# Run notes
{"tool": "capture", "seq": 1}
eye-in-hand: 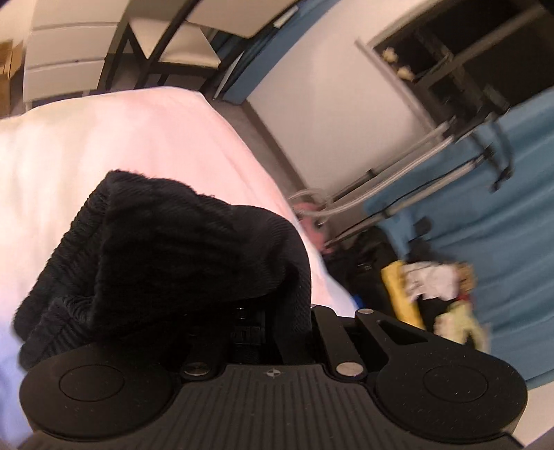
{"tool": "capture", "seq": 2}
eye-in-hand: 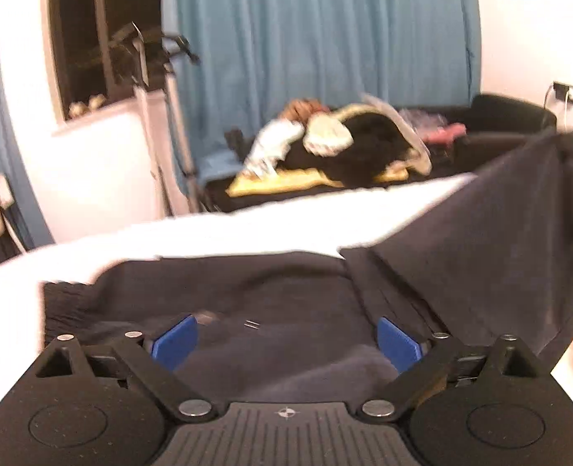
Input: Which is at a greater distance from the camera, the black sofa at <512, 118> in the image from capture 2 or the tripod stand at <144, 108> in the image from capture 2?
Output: the black sofa
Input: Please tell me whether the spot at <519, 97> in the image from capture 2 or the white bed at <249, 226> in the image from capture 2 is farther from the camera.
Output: the spot at <519, 97> in the image from capture 2
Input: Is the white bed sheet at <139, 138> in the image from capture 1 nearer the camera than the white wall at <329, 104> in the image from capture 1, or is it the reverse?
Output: the white bed sheet
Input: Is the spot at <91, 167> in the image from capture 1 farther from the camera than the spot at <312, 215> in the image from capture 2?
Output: no
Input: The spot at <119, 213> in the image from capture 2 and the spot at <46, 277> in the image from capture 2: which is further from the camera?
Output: the spot at <119, 213> in the image from capture 2
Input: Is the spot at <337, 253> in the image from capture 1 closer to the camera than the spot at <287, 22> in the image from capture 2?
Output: yes
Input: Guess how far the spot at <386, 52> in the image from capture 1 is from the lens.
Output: approx. 992 millimeters
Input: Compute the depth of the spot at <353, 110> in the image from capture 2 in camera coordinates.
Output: approx. 1113 millimeters
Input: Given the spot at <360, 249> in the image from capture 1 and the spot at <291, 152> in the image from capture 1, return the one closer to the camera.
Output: the spot at <360, 249> in the image from capture 1
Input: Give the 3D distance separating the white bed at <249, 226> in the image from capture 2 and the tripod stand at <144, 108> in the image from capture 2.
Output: approx. 831 millimeters
